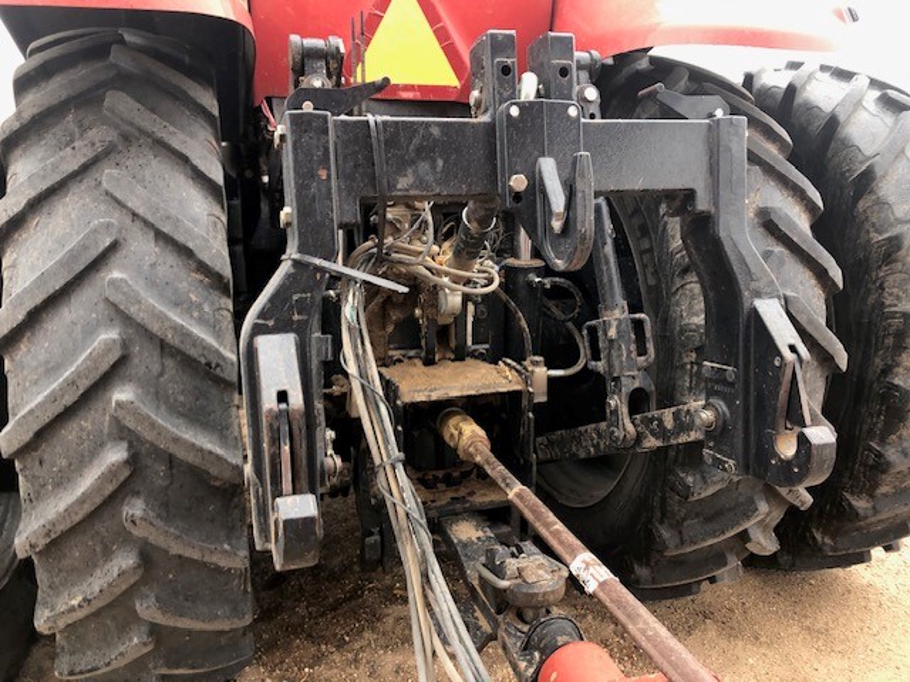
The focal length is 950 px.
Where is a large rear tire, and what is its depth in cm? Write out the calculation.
Location: (674, 303)
Endpoints: (683, 593), (730, 85)
Apparent span = sqrt((730 - 683)^2 + (593 - 85)^2) = 510 px
Real span: about 166.4 cm
Depth = focal length * real span / apparent span = 950 * 166.4 / 510 = 310.0 cm
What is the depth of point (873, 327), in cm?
318.4
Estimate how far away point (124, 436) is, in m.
2.306
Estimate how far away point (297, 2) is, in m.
3.395
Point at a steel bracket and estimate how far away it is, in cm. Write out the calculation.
Location: (283, 459)
Endpoints: (275, 334), (292, 567)
Apparent span = sqrt((292 - 275)^2 + (567 - 334)^2) = 234 px
Real span: about 53.1 cm
Depth = focal length * real span / apparent span = 950 * 53.1 / 234 = 215.6 cm
